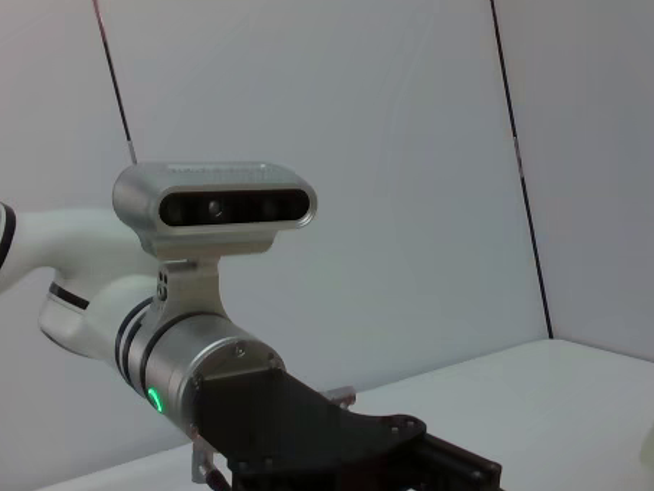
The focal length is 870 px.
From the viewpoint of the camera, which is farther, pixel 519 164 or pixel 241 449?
pixel 519 164

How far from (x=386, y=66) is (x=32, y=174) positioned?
366 mm

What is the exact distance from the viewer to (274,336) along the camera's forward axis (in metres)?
0.900

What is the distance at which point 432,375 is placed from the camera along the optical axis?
92.5 cm

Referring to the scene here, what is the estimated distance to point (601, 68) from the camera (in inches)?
30.88

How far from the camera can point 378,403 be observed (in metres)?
0.865

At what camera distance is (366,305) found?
92.5 centimetres

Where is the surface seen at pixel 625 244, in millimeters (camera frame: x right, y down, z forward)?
(280, -1, 815)

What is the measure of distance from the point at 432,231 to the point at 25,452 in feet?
1.520

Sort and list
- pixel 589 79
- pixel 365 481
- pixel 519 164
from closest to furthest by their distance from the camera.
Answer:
pixel 365 481 → pixel 589 79 → pixel 519 164

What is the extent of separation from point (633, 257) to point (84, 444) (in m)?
0.551

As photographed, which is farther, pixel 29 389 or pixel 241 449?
pixel 29 389

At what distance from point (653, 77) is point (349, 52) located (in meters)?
0.308

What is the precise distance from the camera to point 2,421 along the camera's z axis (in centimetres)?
82.6

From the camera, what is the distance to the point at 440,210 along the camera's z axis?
938 millimetres

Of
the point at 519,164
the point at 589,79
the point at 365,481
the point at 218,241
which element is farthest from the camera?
the point at 519,164

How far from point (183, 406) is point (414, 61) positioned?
0.610 meters

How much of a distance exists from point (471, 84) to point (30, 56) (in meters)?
0.441

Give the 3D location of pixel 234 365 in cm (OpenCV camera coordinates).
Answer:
(-4.3, 5.5, 40.3)

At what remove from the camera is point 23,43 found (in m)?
0.814

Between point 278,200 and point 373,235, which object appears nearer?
point 278,200

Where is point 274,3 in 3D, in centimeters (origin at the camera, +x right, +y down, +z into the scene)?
(-5.2, -23.9, 87.3)

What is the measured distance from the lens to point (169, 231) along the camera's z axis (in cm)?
37.4
